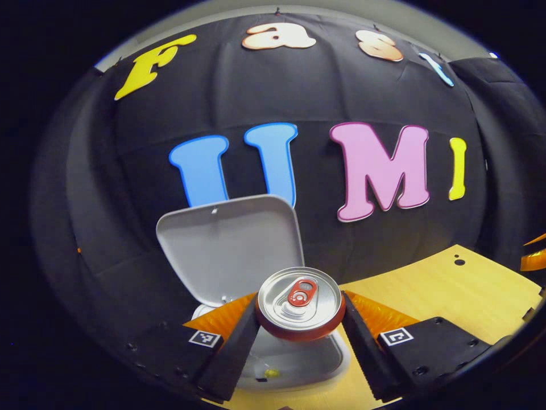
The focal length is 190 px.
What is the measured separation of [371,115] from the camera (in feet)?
1.30

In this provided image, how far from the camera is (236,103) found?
15.72 inches

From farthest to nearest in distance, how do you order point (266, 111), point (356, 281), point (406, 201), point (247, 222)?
point (356, 281)
point (406, 201)
point (266, 111)
point (247, 222)

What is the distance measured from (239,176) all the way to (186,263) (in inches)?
11.04

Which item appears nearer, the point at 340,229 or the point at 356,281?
the point at 340,229

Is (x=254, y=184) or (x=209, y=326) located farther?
(x=254, y=184)

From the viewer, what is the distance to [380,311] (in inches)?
3.28

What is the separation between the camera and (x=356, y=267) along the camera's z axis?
1.855ft

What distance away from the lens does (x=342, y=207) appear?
0.48 meters

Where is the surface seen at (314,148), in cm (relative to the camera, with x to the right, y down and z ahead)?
(10.1, -16.5, 43.4)

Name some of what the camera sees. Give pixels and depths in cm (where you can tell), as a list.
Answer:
- can [301,303]: 10.6 cm
- bin [301,359]

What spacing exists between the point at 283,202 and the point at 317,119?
32.5 cm

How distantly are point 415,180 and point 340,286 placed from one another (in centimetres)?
52.1

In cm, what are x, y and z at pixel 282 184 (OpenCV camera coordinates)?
(2.4, -6.0, 45.7)

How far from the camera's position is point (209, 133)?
416 mm

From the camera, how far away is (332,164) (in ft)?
1.46

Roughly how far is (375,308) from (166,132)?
569mm

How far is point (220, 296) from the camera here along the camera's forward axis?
274mm
